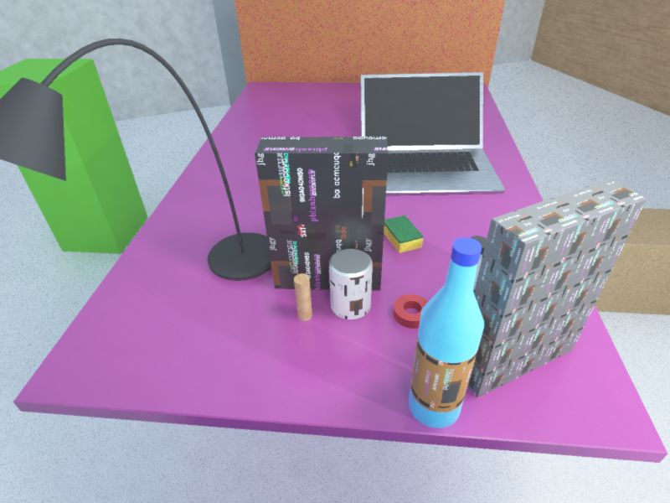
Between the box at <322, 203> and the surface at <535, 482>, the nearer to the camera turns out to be the box at <322, 203>.
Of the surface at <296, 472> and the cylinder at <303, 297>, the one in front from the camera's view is the cylinder at <303, 297>.
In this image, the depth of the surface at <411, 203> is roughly 109.2 cm.
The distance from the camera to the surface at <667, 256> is 167.3 cm.
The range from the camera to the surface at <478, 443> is 63.2 cm.
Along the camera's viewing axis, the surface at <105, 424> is 153.1 cm out.
